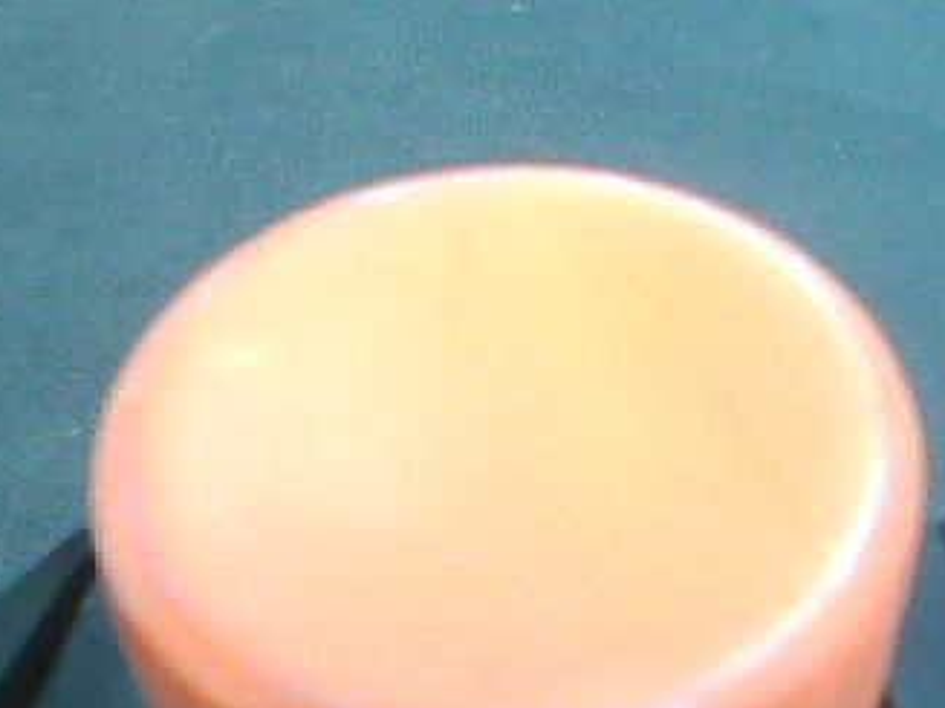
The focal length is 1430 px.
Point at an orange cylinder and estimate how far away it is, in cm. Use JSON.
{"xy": [507, 449], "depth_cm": 8.4}
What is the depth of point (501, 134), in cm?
61.9
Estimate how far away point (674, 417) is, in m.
0.086
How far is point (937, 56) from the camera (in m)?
0.668
